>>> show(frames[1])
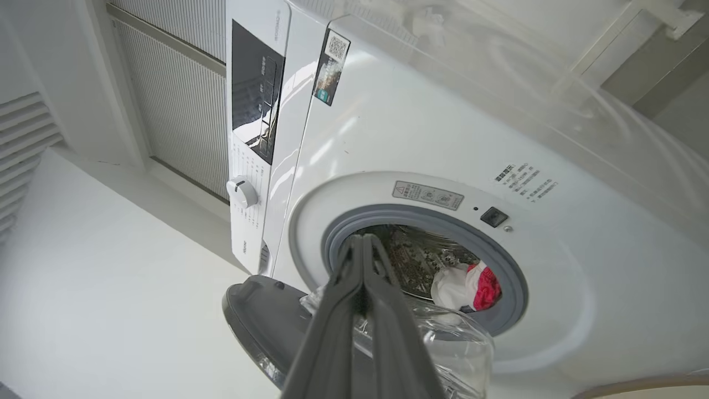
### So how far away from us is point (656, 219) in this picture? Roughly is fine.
~21 cm

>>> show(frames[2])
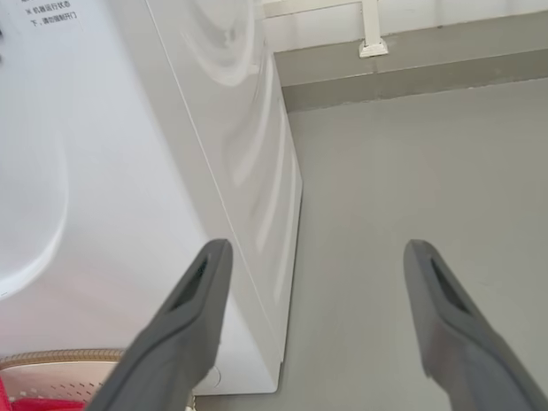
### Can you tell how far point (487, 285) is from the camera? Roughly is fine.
~60 cm

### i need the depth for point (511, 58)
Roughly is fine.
~102 cm

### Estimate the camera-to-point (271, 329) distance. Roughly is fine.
~53 cm

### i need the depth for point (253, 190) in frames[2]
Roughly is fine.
~51 cm

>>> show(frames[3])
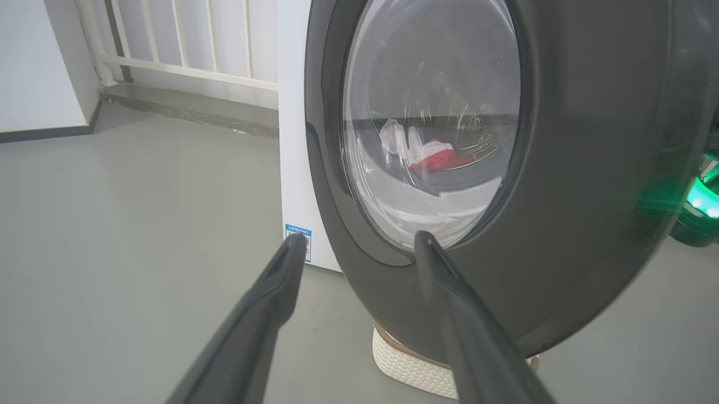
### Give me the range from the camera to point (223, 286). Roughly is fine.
~67 cm

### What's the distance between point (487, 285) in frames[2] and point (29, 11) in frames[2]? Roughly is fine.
~60 cm

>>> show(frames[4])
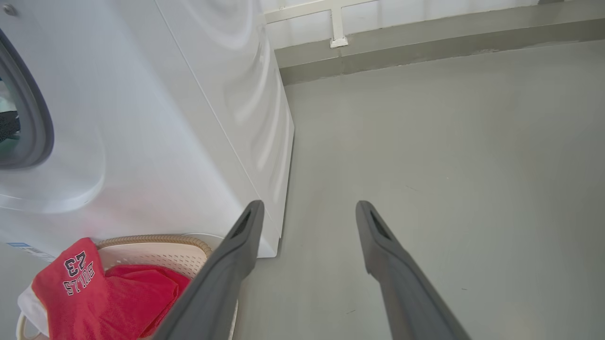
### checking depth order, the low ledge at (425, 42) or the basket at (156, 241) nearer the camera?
the basket

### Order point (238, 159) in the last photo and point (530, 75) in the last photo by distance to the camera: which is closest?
point (238, 159) in the last photo

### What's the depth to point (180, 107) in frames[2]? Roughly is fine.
~34 cm

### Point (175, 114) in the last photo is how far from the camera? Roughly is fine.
~22 cm

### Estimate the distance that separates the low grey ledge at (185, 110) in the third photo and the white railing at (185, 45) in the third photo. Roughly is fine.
~32 cm

